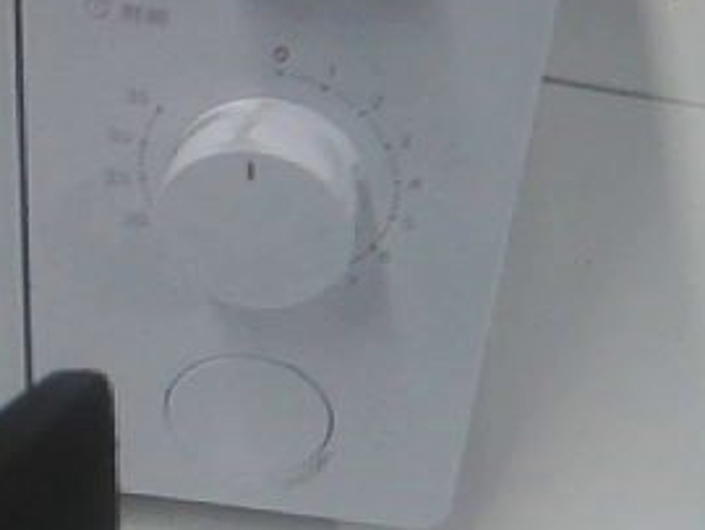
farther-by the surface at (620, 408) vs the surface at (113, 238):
10cm
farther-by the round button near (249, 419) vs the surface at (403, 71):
5cm
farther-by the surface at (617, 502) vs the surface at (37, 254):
7cm
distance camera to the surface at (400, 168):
24cm
